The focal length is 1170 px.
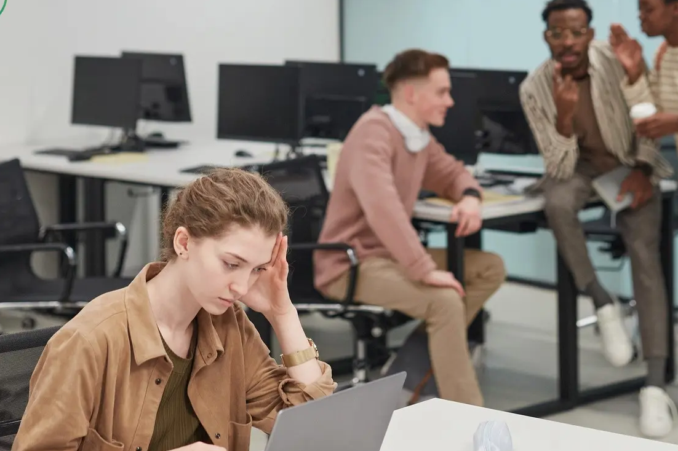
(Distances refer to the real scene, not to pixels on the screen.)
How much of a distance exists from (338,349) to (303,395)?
3.26m

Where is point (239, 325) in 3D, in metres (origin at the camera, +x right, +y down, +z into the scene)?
(-0.18, 0.18, 2.10)

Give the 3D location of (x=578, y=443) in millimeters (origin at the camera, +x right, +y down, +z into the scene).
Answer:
(404, 370, 1968)

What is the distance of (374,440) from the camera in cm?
178

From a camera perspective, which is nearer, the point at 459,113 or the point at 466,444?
the point at 466,444

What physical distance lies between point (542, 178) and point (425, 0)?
3.26m

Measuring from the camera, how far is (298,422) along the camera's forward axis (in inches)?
62.9

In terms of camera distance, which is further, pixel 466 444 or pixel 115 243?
pixel 115 243

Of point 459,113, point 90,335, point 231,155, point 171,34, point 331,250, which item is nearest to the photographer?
point 90,335

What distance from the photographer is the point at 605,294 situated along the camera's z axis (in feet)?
14.0

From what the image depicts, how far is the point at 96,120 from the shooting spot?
631cm

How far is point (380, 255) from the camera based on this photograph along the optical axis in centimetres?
410

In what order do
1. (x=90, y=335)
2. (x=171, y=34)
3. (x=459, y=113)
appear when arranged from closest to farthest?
(x=90, y=335), (x=459, y=113), (x=171, y=34)

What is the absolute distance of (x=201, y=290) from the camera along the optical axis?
1.92 meters

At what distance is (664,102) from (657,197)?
0.41 meters

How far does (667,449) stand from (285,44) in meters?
6.11

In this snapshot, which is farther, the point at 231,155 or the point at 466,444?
the point at 231,155

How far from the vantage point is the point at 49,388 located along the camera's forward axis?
1802 millimetres

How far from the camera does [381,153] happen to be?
13.1 feet

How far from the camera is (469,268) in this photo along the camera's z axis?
4.42m

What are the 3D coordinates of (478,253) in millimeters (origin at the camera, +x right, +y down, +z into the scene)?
(530, 106, 4453)

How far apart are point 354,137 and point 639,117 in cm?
101

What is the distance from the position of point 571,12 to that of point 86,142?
11.2ft
